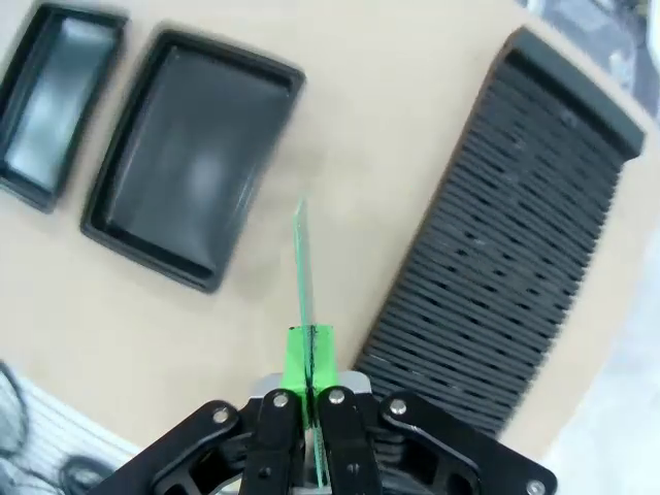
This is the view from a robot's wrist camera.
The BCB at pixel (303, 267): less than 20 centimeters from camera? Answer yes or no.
no
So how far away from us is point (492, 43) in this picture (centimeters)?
about 30.2 centimeters
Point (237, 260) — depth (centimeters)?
about 31.2 centimeters
